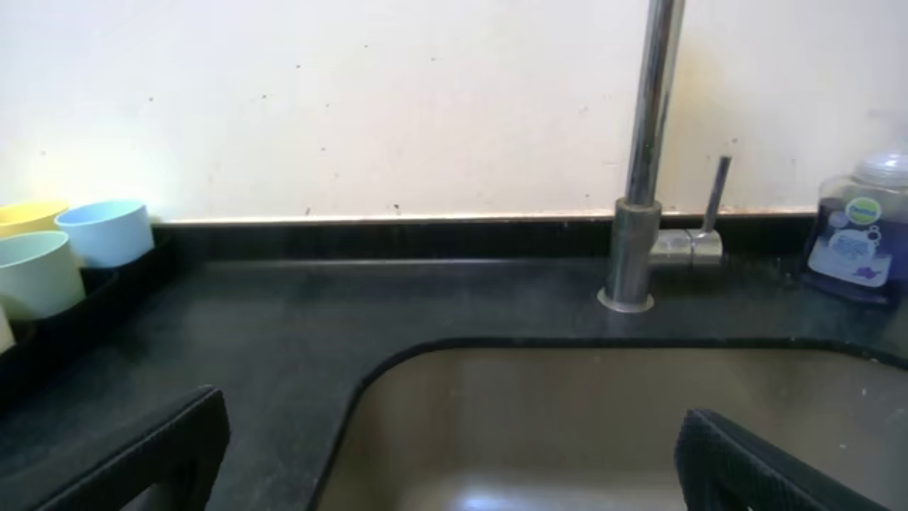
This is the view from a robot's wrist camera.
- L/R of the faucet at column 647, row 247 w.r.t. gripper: right
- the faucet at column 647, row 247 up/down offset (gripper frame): 9.7 cm down
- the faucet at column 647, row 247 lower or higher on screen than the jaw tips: higher
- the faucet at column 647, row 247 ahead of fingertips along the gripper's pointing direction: 27.7 cm
